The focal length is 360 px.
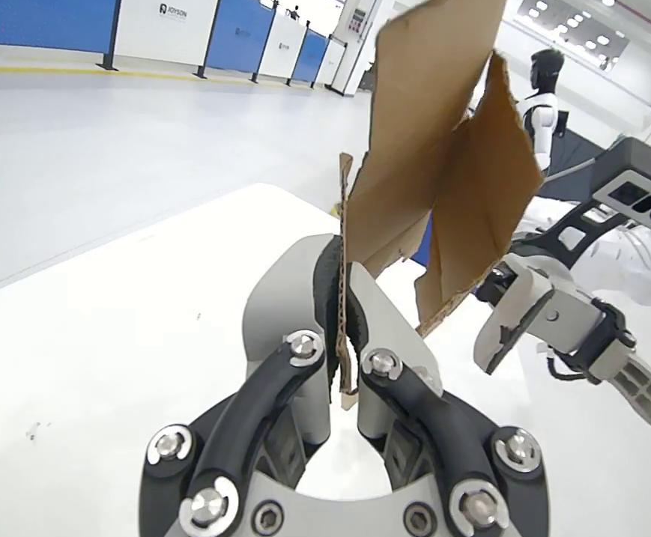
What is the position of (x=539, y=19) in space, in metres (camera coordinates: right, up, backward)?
(3.633, 4.238, -5.728)

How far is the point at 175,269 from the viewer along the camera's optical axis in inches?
17.36

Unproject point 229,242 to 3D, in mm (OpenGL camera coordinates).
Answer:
(-141, 38, -536)

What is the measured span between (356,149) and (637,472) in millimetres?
3833

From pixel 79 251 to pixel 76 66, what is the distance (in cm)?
245.1

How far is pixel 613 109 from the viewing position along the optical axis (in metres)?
5.69

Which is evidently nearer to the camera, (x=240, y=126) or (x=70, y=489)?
(x=70, y=489)

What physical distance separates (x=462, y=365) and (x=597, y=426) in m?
2.12

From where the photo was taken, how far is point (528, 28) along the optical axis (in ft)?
18.67

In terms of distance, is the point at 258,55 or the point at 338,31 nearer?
the point at 258,55

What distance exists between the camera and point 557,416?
6.154ft

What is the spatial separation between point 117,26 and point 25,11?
0.76 metres

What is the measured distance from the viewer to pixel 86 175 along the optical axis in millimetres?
1740

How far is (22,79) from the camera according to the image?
2.29 metres

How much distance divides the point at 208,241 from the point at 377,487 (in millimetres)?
373

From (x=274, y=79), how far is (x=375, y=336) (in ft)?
20.70

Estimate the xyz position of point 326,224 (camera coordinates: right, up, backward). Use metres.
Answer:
(0.003, 0.087, -0.717)

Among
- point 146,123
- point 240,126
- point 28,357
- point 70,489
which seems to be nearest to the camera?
point 70,489

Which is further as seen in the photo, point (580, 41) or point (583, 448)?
point (580, 41)

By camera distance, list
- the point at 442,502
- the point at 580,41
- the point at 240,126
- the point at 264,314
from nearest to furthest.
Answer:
the point at 442,502 < the point at 264,314 < the point at 240,126 < the point at 580,41

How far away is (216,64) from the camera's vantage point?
416.2 cm

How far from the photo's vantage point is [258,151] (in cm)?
301.8

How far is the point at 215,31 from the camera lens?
12.771 feet
